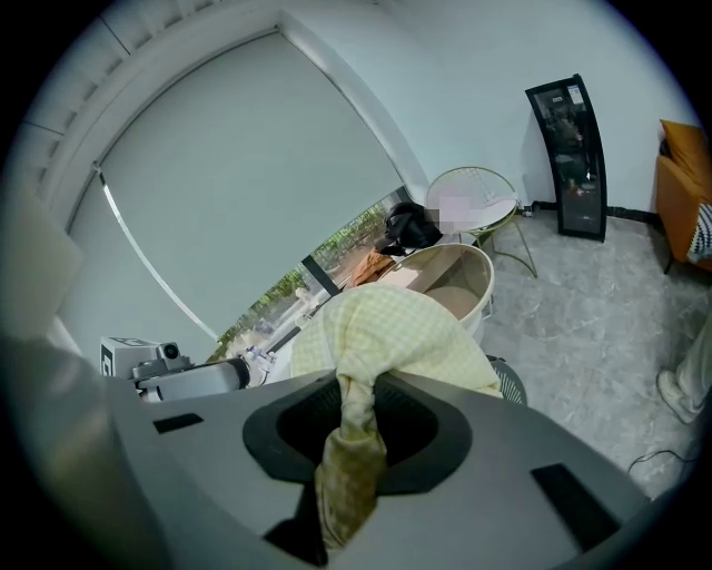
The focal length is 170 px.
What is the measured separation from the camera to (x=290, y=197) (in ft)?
2.99

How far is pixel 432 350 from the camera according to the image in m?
0.10

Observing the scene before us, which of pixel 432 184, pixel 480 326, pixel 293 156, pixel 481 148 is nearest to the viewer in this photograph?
pixel 480 326

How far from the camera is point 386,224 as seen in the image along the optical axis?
44.51 inches

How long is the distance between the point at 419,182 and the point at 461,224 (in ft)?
1.48

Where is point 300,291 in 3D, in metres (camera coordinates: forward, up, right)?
(1.523, -0.049, -0.551)

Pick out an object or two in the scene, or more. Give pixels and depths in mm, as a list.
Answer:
- pale yellow checked cloth (389, 327): 107 mm

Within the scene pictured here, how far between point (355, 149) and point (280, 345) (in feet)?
5.07

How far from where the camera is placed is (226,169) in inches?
28.61

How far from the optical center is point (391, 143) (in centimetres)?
94.5

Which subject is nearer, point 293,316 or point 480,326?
point 480,326

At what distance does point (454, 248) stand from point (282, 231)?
3.296ft

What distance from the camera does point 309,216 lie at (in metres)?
0.98

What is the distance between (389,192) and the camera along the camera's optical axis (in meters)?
1.11

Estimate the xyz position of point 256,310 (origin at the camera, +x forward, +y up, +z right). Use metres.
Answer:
(1.399, -0.223, -0.953)

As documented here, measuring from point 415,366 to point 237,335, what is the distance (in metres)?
1.79

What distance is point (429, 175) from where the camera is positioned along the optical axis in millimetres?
958

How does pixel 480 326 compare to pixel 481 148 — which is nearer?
pixel 480 326
